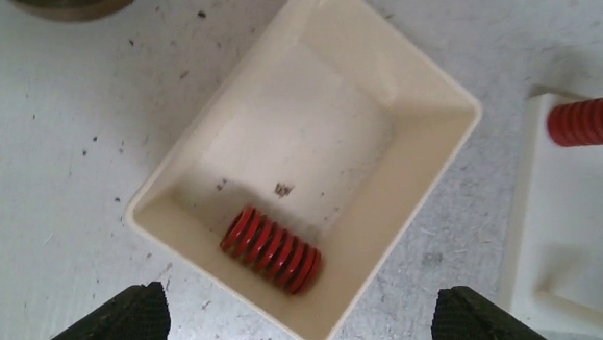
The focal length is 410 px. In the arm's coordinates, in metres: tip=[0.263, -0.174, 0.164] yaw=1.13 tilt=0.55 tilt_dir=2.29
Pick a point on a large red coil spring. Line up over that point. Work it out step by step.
Large red coil spring: at (255, 240)
Spot straight below the gripper: (251, 241)
Offset right in the image: about 0.003 m
Offset up in the image: about 0.000 m
Image right, in the arm's axes = (cos(yaw), sin(yaw)) = (cos(1.13), sin(1.13)) = (0.427, 0.904)
Image up, in the arm's axes = (-sin(yaw), cos(yaw)) = (-0.904, 0.427)
Move = offset right * image right + offset up * image up = 0.003 * (0.427, 0.904) + 0.000 * (-0.904, 0.427) = (0.001, 0.003) m
New position = tip + move = (0.263, -0.174) + (0.001, 0.003) = (0.264, -0.171) m
Length of the move = sqrt(0.001^2 + 0.003^2) = 0.003 m
Lined up to begin with (within 0.02 m)? 0.003 < 0.02, so yes
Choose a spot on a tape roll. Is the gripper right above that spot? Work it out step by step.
Tape roll: at (89, 0)
Spot straight below the gripper: (251, 241)
Offset right in the image: about -0.085 m
Offset up in the image: about 0.128 m
Image right, in the arm's axes = (cos(yaw), sin(yaw)) = (cos(1.13), sin(1.13)) = (0.427, 0.904)
Image up, in the arm's axes = (-sin(yaw), cos(yaw)) = (-0.904, 0.427)
Move = offset right * image right + offset up * image up = -0.085 * (0.427, 0.904) + 0.128 * (-0.904, 0.427) = (-0.152, -0.022) m
New position = tip + move = (0.263, -0.174) + (-0.152, -0.022) = (0.111, -0.196) m
Length of the move = sqrt((-0.152)^2 + (-0.022)^2) = 0.154 m
Lined up (within 0.02 m)? 0.154 >= 0.02, so no
